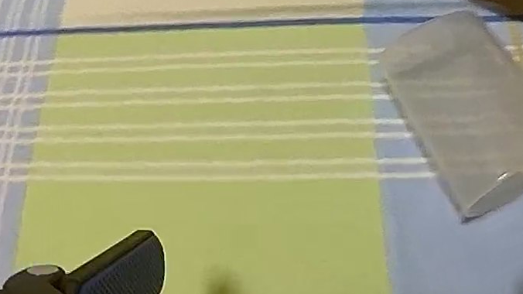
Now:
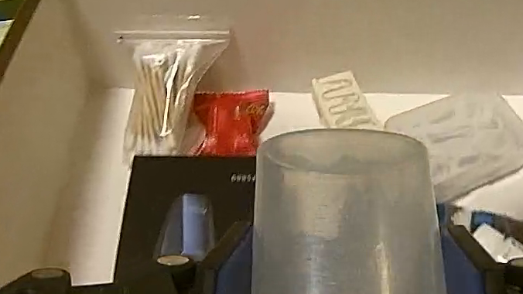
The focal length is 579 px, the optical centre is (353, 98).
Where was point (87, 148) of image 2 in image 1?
out of view
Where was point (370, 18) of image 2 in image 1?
out of view
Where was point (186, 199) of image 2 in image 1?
out of view
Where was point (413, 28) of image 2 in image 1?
out of view
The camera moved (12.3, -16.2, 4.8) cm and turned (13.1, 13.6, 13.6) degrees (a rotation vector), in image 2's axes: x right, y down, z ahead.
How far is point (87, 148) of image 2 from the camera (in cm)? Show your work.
Same point in image 1: out of view, so can't triangulate
Depth by eye ≈ 34.8 cm
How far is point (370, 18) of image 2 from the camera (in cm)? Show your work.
Same point in image 1: out of view, so can't triangulate
Depth by eye ≈ 35.2 cm
